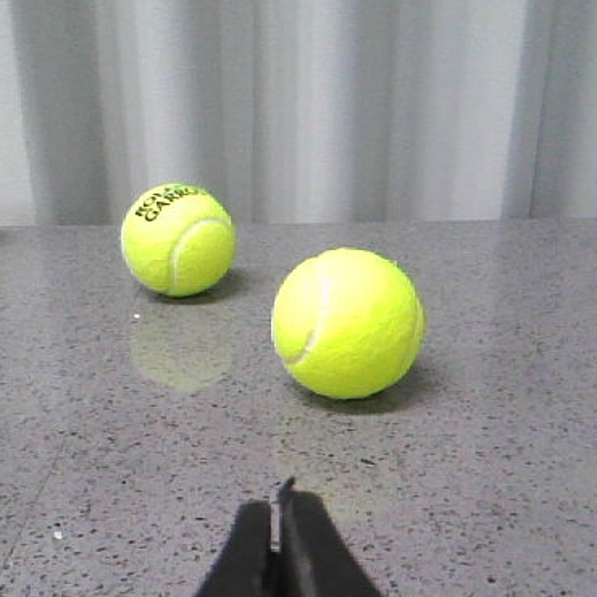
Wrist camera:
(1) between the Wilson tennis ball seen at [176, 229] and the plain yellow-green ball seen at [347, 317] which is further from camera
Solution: the Wilson tennis ball
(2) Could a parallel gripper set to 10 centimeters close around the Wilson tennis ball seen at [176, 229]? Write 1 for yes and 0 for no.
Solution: 1
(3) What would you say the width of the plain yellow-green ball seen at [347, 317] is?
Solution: 6.5 centimeters
